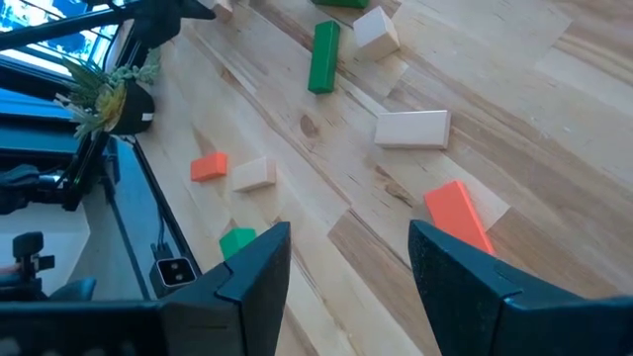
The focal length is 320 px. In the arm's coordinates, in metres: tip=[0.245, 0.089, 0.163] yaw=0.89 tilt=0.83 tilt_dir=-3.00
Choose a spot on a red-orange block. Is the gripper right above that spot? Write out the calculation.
Red-orange block: pixel (208, 166)
Going straight down, the gripper lands at: (475, 235)
Gap right in the picture ≈ -0.328 m
Gap up in the picture ≈ 0.091 m
Picture right, in the arm's axes = (cos(yaw), sin(yaw)) = (cos(0.89), sin(0.89)) = (0.629, 0.777)
Picture up, in the arm's axes = (-sin(yaw), cos(yaw)) = (-0.777, 0.629)
Move = gap right × picture right + gap up × picture up = -0.328 × (0.629, 0.777) + 0.091 × (-0.777, 0.629) = (-0.277, -0.198) m
Target = tip + move = (0.245, 0.089) + (-0.277, -0.198) = (-0.032, -0.109) m
Distance to move = √((-0.277)² + (-0.198)²) = 0.340 m
Lined up (within 0.02 m)? 0.340 ≥ 0.02, so no
